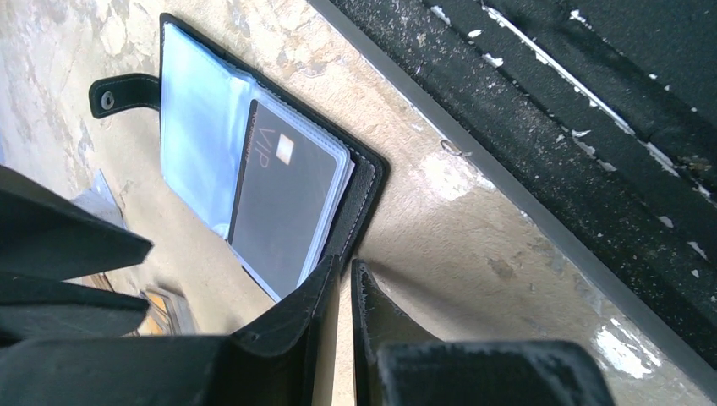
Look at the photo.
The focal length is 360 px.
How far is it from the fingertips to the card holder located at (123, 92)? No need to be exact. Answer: 16 centimetres away.
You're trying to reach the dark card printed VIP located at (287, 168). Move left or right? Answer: Left.
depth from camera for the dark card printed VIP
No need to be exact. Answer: 15 centimetres.
